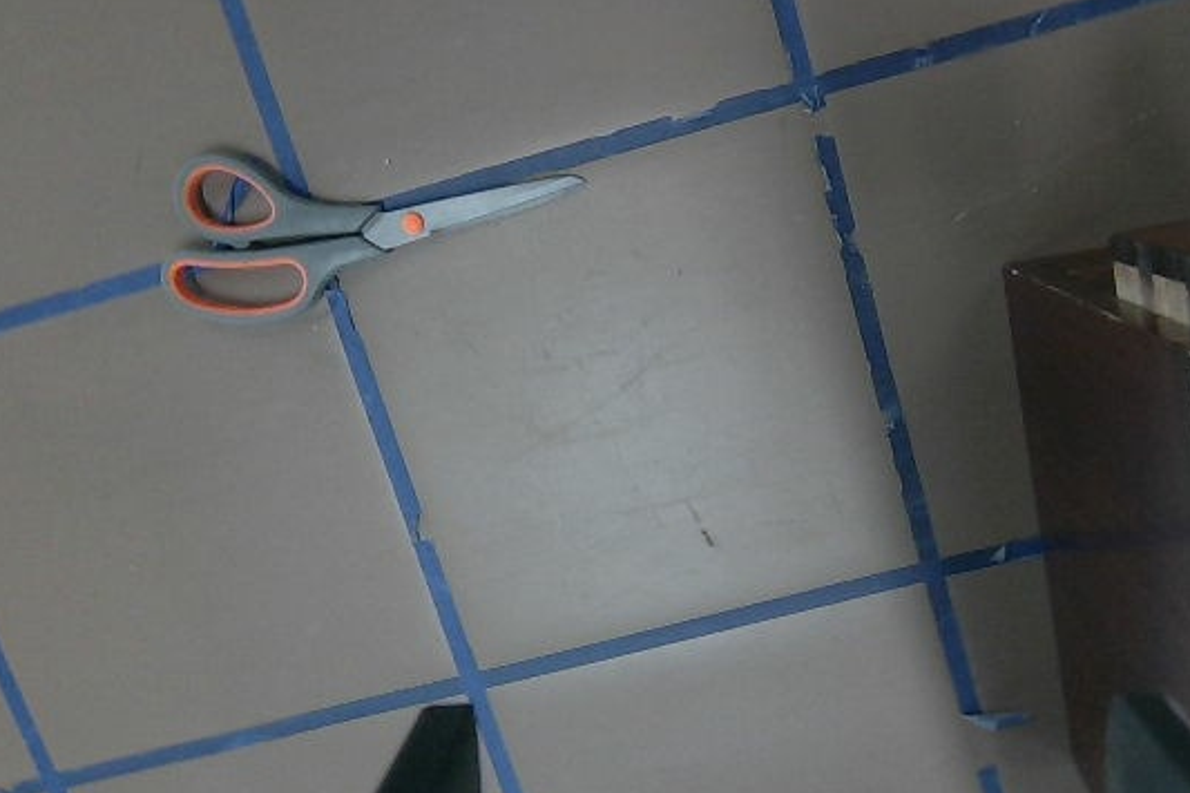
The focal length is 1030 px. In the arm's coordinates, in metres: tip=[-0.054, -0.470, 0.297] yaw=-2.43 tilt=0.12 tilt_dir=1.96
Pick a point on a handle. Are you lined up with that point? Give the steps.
Handle: pixel (311, 262)
Going straight down, the gripper lands at: (761, 336)
Offset right in the image ≈ -0.195 m
Offset up in the image ≈ 0.035 m
Image right, in the arm's axes = (cos(yaw), sin(yaw)) = (cos(-2.43), sin(-2.43)) = (-0.757, -0.653)
Image up, in the arm's axes = (-sin(yaw), cos(yaw)) = (0.653, -0.757)
Move = offset right * image right + offset up * image up = -0.195 * (-0.757, -0.653) + 0.035 * (0.653, -0.757) = (0.170, 0.101) m
Target = tip + move = (-0.054, -0.470) + (0.170, 0.101) = (0.116, -0.369) m
Distance to move = sqrt(0.170^2 + 0.101^2) = 0.198 m
Lined up (within 0.02 m)? 0.198 >= 0.02, so no
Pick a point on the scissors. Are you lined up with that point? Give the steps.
Scissors: pixel (233, 197)
Going straight down, the gripper lands at: (761, 336)
Offset right in the image ≈ -0.229 m
Offset up in the image ≈ 0.063 m
Image right, in the arm's axes = (cos(yaw), sin(yaw)) = (cos(-2.43), sin(-2.43)) = (-0.757, -0.653)
Image up, in the arm's axes = (-sin(yaw), cos(yaw)) = (0.653, -0.757)
Move = offset right * image right + offset up * image up = -0.229 * (-0.757, -0.653) + 0.063 * (0.653, -0.757) = (0.214, 0.102) m
Target = tip + move = (-0.054, -0.470) + (0.214, 0.102) = (0.160, -0.368) m
Distance to move = sqrt(0.214^2 + 0.102^2) = 0.237 m
Lined up (within 0.02 m)? 0.237 >= 0.02, so no
